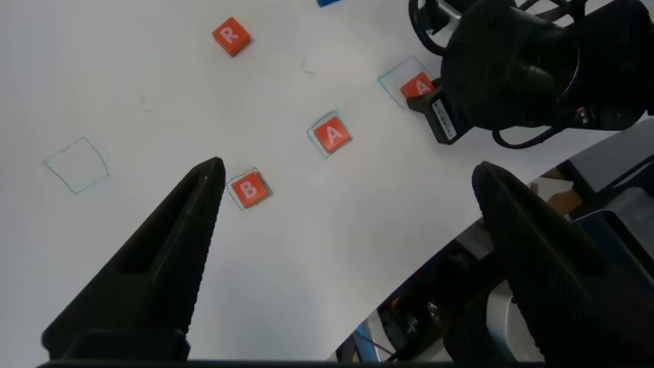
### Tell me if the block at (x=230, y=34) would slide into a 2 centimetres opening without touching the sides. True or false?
False

